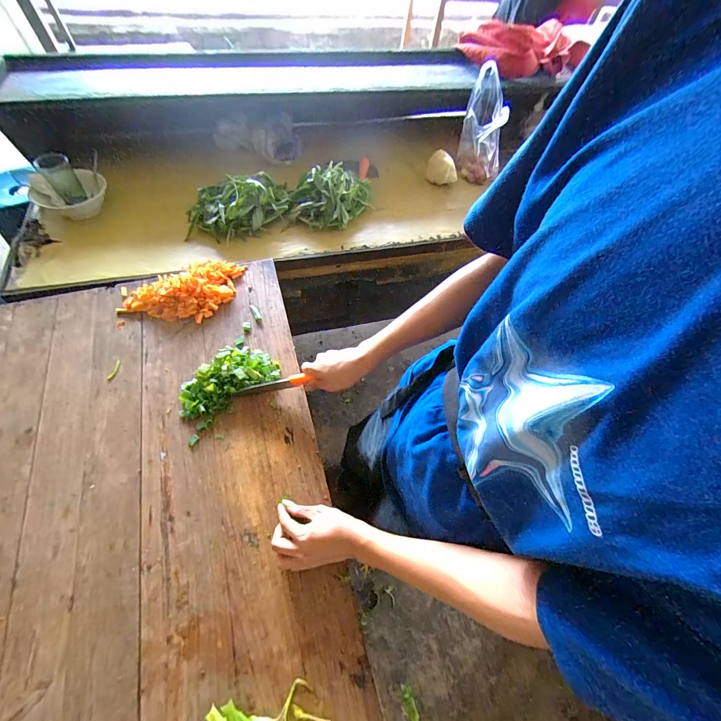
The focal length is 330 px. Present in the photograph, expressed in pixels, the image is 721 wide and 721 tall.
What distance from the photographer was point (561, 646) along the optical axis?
0.24 m

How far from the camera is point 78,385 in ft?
1.92

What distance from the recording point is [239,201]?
0.77 meters

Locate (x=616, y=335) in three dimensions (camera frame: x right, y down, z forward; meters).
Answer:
(0.129, -0.013, 0.167)

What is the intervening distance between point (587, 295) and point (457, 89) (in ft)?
4.31

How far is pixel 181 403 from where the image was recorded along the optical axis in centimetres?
57.2

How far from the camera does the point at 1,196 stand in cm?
113.0

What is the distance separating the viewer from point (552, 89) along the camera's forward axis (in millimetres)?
1133

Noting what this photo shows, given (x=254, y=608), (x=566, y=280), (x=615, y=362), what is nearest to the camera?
(x=615, y=362)

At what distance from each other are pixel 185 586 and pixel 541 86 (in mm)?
1622

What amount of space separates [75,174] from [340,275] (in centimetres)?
64.4

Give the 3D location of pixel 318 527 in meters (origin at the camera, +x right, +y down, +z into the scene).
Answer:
(-0.057, 0.229, 0.454)

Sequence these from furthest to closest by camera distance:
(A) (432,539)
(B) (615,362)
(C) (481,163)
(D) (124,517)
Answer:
(C) (481,163), (D) (124,517), (A) (432,539), (B) (615,362)

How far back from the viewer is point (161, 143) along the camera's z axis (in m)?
0.90

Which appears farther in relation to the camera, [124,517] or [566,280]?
[124,517]

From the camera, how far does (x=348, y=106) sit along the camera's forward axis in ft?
3.31

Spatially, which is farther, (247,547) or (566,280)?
(247,547)

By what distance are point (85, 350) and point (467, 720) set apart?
138.1 cm

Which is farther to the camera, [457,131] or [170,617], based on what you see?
[457,131]

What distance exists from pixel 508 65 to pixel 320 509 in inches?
54.42

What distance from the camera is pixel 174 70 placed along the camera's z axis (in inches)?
34.24

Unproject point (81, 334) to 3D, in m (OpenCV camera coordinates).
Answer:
(-0.536, -0.050, 0.635)

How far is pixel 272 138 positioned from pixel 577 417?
115.1 cm
